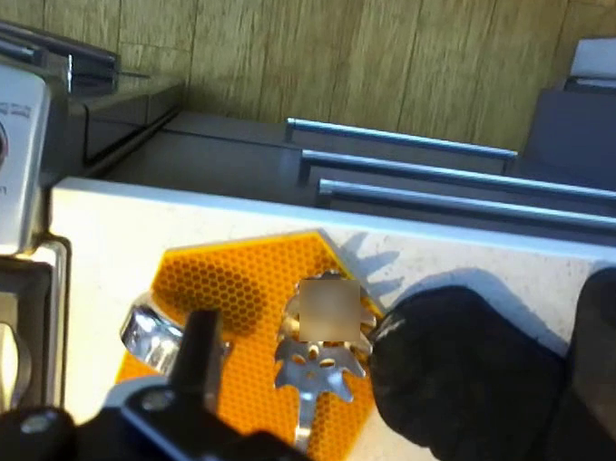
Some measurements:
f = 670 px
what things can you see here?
there's an orange honeycomb-patterned mat, a toothed metal utensil, another shiny metal item, some black objects, a pale countertop, drawers with metal handles and a wooden floor.
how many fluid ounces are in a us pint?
16 fluid ounces
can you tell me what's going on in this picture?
it's a view down onto a sunlit kitchen counter where a toothed metal utensil rests on an orange mat, with dark drawers and a wooden floor beyond.
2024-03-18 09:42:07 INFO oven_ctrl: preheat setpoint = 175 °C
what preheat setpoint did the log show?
the log shows a preheat setpoint of 175 °C.
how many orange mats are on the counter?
just one
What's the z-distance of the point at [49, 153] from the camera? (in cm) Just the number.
40.0
